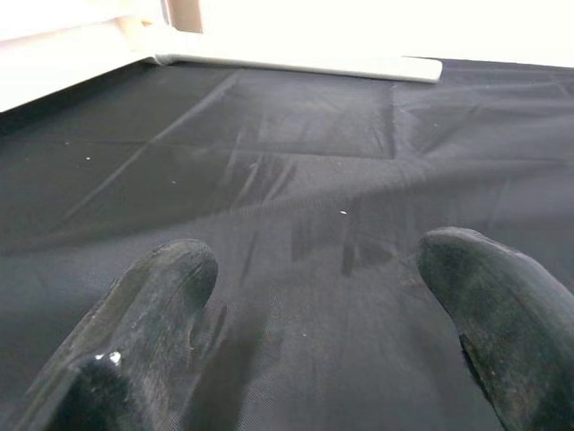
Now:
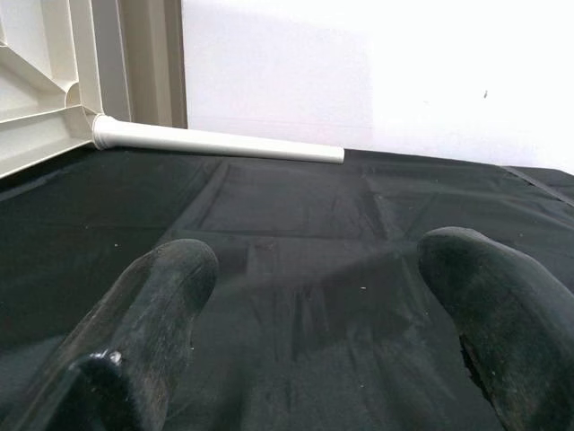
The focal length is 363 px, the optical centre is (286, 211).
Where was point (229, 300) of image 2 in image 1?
[172, 222]
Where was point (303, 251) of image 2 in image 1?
[282, 171]
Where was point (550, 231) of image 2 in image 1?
out of view
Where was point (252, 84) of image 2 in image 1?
out of view
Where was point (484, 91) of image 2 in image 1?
out of view
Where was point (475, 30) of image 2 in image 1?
out of view
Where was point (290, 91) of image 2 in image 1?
out of view
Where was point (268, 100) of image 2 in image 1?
out of view
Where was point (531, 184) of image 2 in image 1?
out of view
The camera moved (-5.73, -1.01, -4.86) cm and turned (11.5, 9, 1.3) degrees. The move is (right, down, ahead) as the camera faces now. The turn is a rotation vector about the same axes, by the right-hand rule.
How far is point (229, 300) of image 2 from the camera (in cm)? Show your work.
In image 1: (172, 222)
Lens distortion: small
With the camera's turn undone = (172, 222) rotated by (-11.5, -9, -1.3) degrees = (102, 303)
Parallax in x = 102 - 229 = -127 px
Pixels from centre = 102 - 286 = -184 px
Depth = (focal length * move right - pixels from centre * move ahead) / parallax = (363 * (-5.73) - (-184) * (-4.86)) / (-127) = (-2079.99 - 894.24) / (-127) = -2974.23 / (-127) = 23.4 cm
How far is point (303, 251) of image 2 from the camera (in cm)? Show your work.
In image 1: (282, 171)
Lens distortion: small
With the camera's turn undone = (282, 171) rotated by (-11.5, -9, -1.3) degrees = (224, 245)
Parallax in x = 224 - 303 = -79 px
Pixels from centre = 224 - 286 = -62 px
Depth = (focal length * move right - pixels from centre * move ahead) / parallax = (363 * (-5.73) - (-62) * (-4.86)) / (-79) = (-2079.99 - 301.32) / (-79) = -2381.31 / (-79) = 30.1 cm
